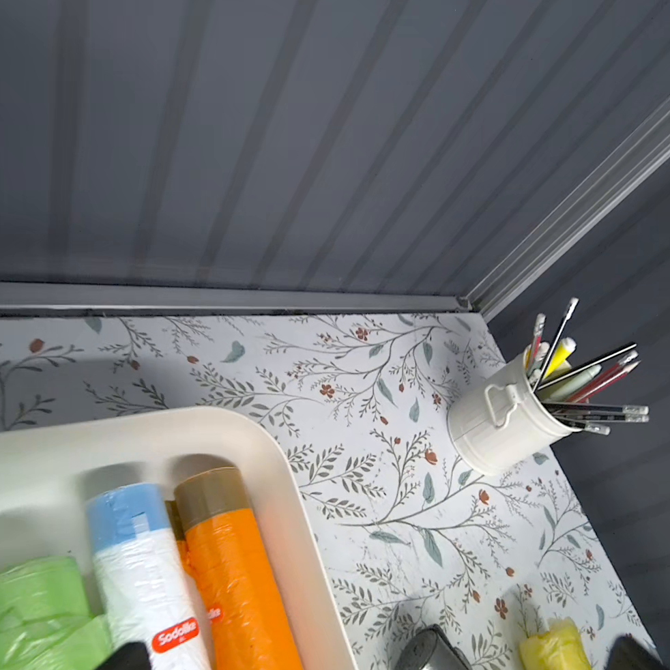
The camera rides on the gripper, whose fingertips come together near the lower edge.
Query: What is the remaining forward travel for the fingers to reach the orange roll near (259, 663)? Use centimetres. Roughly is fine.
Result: 11 centimetres
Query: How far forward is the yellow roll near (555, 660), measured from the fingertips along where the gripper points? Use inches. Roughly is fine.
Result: 8 inches
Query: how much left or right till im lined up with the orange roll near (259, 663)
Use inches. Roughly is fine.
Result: left 3 inches
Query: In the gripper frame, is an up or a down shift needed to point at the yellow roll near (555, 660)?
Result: down
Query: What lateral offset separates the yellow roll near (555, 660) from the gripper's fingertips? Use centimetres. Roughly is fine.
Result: right 15 centimetres
